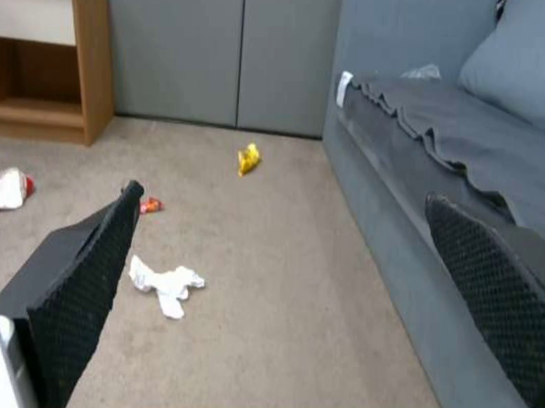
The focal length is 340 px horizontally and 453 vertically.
Query: Judge whether the surface at (x=359, y=346) lies more than 0.9 ft away from the camera.
Result: yes
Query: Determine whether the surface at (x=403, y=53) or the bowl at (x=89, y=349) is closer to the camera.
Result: not in this picture
Query: At which pixel can you see a tissue, and how far away, in feet?
Result: (x=165, y=283), 2.2 ft
